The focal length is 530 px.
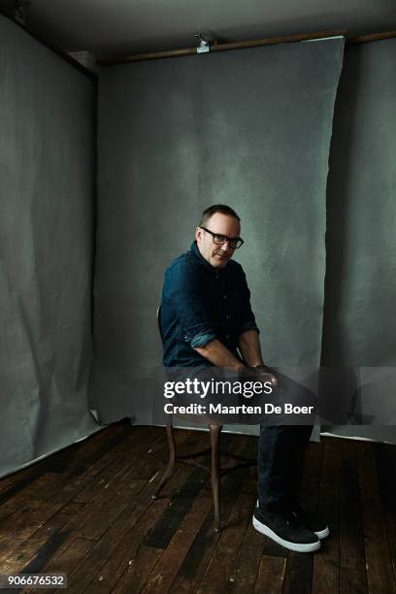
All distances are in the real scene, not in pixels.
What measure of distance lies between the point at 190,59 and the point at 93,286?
1600 mm

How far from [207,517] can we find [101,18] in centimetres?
273

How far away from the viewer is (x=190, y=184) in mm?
3406

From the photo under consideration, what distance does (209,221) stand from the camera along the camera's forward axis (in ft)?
7.44

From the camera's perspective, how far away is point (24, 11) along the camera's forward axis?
9.64 ft

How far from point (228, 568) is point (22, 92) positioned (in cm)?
249

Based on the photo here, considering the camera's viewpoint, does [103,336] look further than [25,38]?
Yes

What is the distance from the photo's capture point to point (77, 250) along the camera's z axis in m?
3.41

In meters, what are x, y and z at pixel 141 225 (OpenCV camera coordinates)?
(-0.38, -0.47, 3.52)

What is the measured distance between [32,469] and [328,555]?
5.16 ft

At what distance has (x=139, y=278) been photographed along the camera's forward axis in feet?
11.6

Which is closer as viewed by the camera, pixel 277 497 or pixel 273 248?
pixel 277 497

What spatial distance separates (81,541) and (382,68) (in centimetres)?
295

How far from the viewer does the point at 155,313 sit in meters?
3.49

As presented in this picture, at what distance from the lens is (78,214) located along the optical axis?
3418mm

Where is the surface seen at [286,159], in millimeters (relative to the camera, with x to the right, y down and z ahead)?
(540, -835, 3217)

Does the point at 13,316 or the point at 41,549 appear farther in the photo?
the point at 13,316

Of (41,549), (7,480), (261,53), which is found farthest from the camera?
(261,53)

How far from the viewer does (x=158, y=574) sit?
1848mm

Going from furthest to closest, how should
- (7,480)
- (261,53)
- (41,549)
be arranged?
(261,53) > (7,480) > (41,549)

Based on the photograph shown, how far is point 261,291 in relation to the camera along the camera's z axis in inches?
131

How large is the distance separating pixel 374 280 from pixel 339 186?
0.61 metres

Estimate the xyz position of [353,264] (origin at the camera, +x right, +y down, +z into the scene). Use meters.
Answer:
(0.95, -0.20, 3.24)
